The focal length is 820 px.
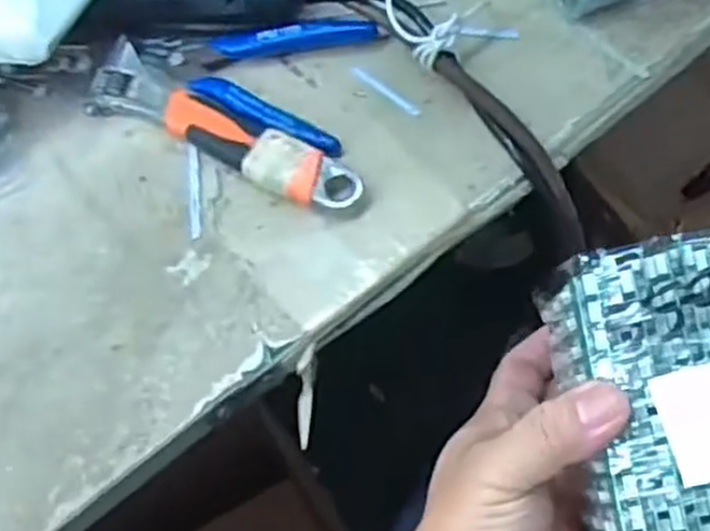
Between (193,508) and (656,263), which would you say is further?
(193,508)

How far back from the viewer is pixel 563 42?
438 mm

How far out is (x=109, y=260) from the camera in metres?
0.410

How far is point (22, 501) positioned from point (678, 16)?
403mm

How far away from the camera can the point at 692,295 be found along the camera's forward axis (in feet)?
1.002

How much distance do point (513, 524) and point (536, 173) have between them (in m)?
0.175

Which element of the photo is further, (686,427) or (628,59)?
(628,59)

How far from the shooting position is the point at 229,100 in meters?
0.433

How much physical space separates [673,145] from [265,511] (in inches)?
23.99

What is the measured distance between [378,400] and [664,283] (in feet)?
2.634

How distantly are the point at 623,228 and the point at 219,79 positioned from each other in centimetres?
61.8

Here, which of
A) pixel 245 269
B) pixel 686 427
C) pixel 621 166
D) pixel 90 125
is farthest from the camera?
pixel 621 166

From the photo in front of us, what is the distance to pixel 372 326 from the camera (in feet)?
3.578

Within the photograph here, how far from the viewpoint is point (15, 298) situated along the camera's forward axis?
405 millimetres

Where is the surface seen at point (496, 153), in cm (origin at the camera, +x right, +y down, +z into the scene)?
(7.2, -5.7, 40.9)

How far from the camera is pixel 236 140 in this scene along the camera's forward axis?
0.415m

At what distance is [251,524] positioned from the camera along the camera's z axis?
85.4cm

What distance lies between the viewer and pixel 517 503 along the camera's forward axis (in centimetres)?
31.0

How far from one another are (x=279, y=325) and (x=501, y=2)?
0.226 m

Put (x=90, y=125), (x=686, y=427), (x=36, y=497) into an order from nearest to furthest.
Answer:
(x=686, y=427), (x=36, y=497), (x=90, y=125)

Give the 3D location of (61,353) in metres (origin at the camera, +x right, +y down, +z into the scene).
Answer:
(-0.135, 0.040, 0.391)

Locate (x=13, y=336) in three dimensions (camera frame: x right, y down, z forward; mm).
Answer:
(-160, 33, 397)

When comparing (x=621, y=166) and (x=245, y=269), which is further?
(x=621, y=166)
